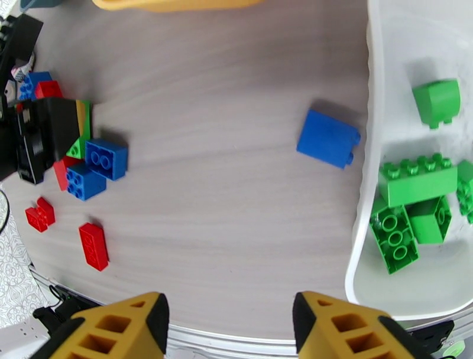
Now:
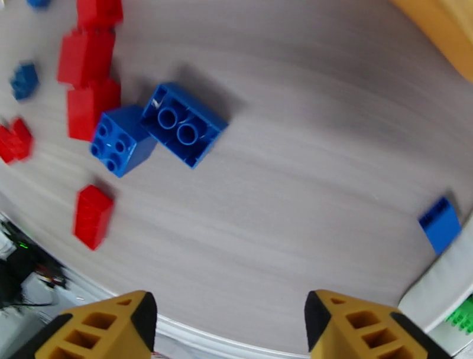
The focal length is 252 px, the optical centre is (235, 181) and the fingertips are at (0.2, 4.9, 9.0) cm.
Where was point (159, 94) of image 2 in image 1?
[87, 146]
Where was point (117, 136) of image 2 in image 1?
[75, 177]
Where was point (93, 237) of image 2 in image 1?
[96, 258]
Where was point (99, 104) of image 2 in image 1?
[68, 166]
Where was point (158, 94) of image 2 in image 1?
[87, 146]
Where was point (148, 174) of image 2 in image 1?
[110, 200]
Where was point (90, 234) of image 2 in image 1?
[94, 257]
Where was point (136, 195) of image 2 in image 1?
[111, 218]
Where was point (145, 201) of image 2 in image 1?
[116, 220]
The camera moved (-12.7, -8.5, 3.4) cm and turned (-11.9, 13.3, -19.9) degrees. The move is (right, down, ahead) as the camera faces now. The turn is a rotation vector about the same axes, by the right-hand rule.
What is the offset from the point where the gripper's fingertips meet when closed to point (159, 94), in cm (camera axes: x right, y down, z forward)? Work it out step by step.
Match in image 1: (87, 146)
Lens distortion: too large to triangulate
Depth ≈ 13.9 cm
Right of the camera ≈ -4.5 cm
Down from the camera ≈ -5.2 cm
Offset = (right, down, depth) - fingertips = (-4.5, -5.2, 13.9) - (0.2, 4.9, 9.0) = (-4.7, -10.1, 4.9) cm
Between the fingers? no
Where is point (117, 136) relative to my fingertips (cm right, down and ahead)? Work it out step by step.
Match in image 1: (75, 177)
Lens distortion: too large to triangulate
Depth ≈ 13.6 cm
Right of the camera ≈ -7.0 cm
Down from the camera ≈ -2.7 cm
Offset = (right, down, depth) - fingertips = (-7.0, -2.7, 13.6) - (0.2, 4.9, 9.0) = (-7.2, -7.6, 4.6) cm
Between the fingers? no
